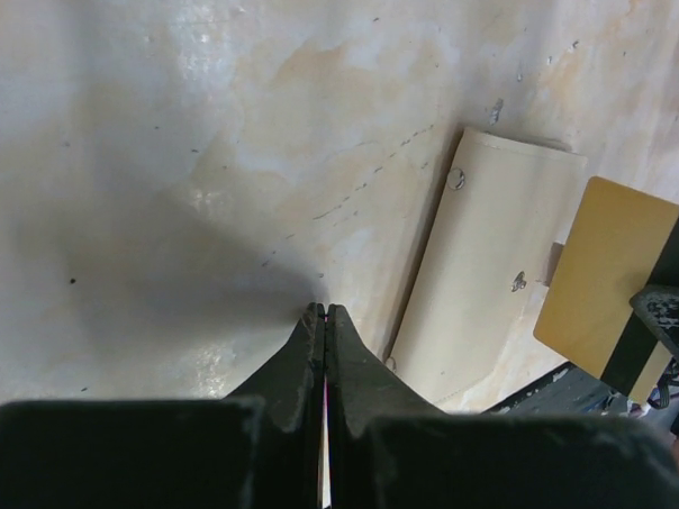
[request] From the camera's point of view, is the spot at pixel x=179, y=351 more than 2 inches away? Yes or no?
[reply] Yes
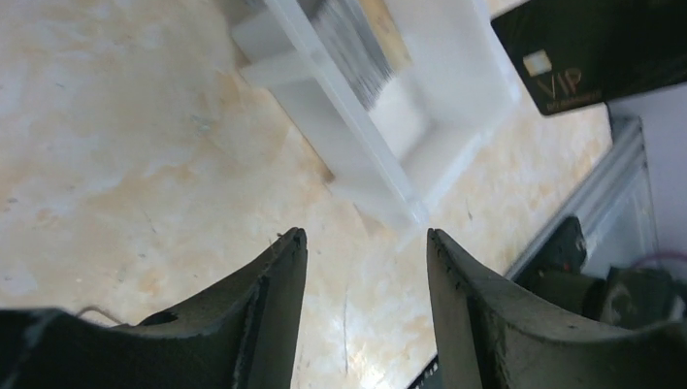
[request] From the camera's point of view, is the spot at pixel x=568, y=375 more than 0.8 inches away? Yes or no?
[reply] Yes
